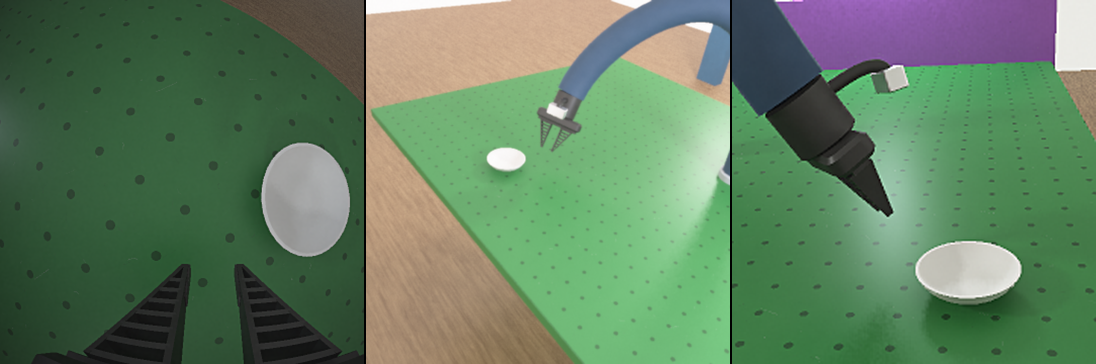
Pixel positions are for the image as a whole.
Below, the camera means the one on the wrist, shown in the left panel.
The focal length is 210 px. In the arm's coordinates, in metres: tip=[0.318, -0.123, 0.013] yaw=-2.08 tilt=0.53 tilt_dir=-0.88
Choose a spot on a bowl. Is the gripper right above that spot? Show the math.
Bowl: at (305, 199)
Spot straight below the gripper: (198, 253)
Error right in the image ≈ 0.104 m
Error up in the image ≈ 0.045 m
Image right, in the arm's axes = (cos(yaw), sin(yaw)) = (cos(-2.08), sin(-2.08)) = (-0.487, -0.873)
Image up, in the arm's axes = (-sin(yaw), cos(yaw)) = (0.873, -0.487)
Move = error right × image right + error up × image up = 0.104 × (-0.487, -0.873) + 0.045 × (0.873, -0.487) = (-0.011, -0.113) m
Target = tip + move = (0.318, -0.123) + (-0.011, -0.113) = (0.307, -0.236) m
Length of the move = √((-0.011)² + (-0.113)²) = 0.114 m
Lined up (within 0.02 m)? 0.114 ≥ 0.02, so no
